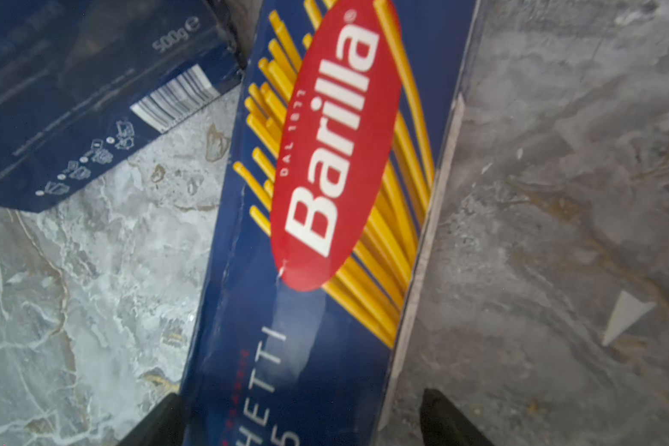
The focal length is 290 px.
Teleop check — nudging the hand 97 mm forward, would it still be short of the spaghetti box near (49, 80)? no
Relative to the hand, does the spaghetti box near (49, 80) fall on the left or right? left
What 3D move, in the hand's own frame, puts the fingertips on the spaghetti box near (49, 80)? 83 mm left, 90 mm up, 49 mm forward
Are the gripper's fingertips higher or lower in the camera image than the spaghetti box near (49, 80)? lower
